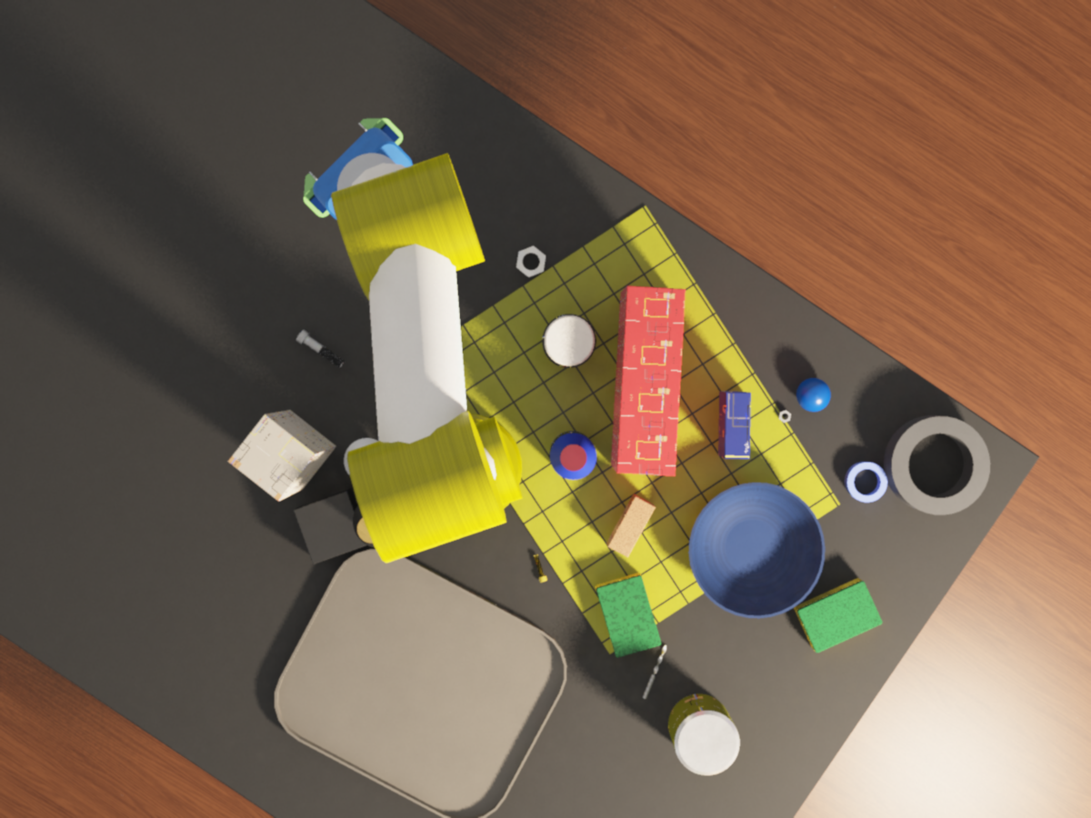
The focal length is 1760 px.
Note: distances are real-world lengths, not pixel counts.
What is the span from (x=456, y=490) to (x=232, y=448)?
0.752m

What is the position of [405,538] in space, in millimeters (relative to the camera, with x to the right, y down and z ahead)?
(-113, 105, 1418)

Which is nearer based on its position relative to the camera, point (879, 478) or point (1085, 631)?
point (879, 478)

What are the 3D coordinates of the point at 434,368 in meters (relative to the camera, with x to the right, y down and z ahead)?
(-0.092, -0.033, 1.443)

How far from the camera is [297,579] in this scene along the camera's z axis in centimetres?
209.7

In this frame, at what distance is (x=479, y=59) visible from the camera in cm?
289.8

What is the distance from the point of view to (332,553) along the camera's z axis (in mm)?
2050

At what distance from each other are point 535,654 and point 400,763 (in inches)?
8.18

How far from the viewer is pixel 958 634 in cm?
292.2

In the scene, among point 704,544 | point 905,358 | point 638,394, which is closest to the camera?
point 638,394

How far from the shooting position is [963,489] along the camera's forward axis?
6.717 ft

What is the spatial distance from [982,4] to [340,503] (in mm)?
1498

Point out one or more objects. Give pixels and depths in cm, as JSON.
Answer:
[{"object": "sponge", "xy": [838, 614], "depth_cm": 206.8}]

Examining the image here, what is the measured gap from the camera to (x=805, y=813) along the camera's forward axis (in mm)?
2929

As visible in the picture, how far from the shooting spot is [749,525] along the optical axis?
6.855 ft

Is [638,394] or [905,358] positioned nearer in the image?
[638,394]

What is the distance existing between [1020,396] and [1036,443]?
0.082 metres

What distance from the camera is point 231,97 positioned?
2.083m
